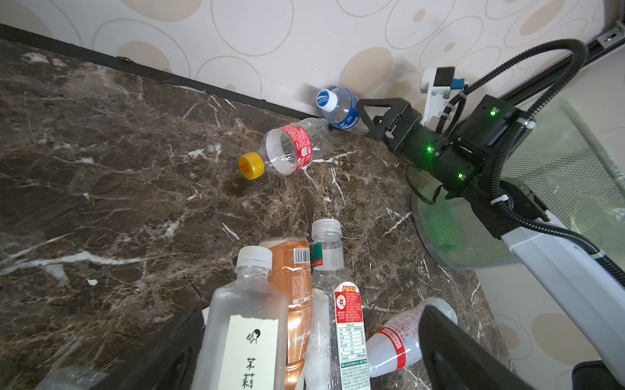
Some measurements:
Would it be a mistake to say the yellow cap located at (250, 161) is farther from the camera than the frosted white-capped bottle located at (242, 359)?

no

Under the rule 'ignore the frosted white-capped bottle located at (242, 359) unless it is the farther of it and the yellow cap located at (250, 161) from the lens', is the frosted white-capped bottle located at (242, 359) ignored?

yes

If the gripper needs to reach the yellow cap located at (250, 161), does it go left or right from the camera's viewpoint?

left

